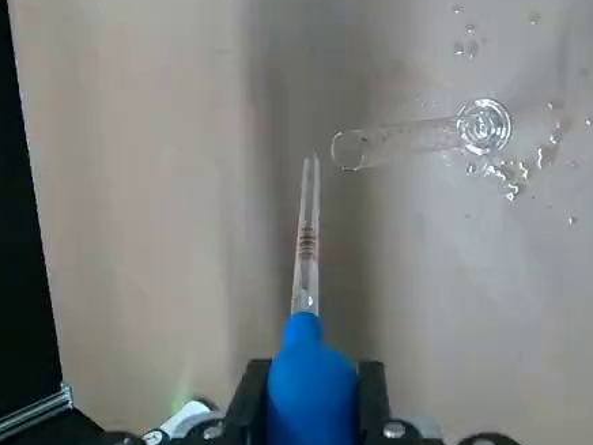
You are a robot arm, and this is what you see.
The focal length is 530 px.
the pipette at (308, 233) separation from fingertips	3.2 inches.
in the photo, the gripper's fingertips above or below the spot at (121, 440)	Above.
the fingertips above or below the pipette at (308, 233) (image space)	Below.
